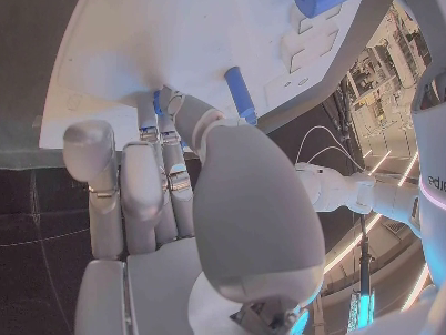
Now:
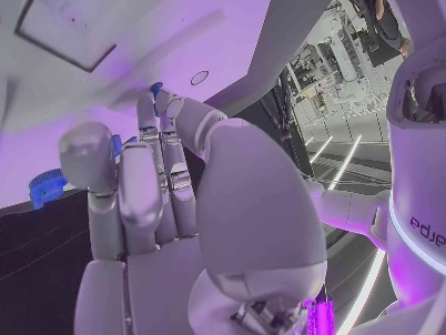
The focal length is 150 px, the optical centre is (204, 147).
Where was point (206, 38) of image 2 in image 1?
[313, 62]
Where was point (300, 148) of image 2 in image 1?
[358, 155]
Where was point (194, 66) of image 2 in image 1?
[303, 75]
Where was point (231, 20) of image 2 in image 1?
[323, 54]
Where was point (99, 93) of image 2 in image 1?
[269, 82]
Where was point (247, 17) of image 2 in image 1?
[330, 52]
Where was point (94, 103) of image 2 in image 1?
[263, 86]
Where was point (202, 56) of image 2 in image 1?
[308, 70]
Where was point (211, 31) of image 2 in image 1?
[315, 60]
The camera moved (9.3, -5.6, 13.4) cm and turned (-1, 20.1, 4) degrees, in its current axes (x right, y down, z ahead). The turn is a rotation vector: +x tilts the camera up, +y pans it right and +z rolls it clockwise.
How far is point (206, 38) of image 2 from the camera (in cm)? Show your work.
Same point in image 1: (313, 62)
Lens distortion: too large to triangulate
Depth ≈ 11.1 cm
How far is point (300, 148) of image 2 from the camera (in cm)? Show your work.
Same point in image 1: (358, 155)
Lens distortion: too large to triangulate
Depth ≈ 117.6 cm
